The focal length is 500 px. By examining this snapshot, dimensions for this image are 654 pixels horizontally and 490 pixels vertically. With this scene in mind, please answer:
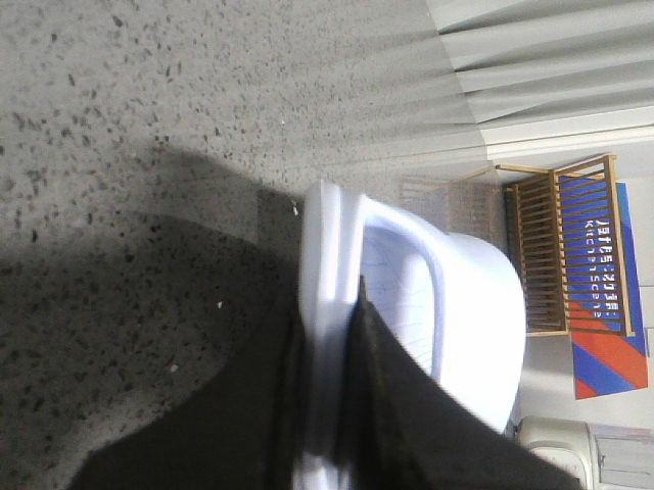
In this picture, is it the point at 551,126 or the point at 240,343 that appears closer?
the point at 240,343

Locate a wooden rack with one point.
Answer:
[571,246]

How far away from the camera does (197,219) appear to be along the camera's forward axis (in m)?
0.163

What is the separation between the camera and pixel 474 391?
0.173 m

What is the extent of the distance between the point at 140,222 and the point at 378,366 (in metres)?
0.085

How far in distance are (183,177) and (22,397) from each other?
75 millimetres

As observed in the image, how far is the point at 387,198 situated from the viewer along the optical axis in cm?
37.1

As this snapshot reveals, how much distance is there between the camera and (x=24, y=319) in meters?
0.107

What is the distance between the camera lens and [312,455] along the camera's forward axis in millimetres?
110

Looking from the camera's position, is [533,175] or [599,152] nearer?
[599,152]

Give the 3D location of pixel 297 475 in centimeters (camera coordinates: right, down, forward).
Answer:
(-0.6, 5.4, 10.8)

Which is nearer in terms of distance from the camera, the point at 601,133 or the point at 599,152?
the point at 601,133

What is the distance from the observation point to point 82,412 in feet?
0.389

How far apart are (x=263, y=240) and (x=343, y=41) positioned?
0.161 meters

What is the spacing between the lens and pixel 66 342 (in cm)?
11.6

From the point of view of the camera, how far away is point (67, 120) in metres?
0.121

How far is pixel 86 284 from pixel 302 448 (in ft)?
0.211

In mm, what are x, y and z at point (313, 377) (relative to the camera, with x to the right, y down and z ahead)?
(-3, 34, 111)
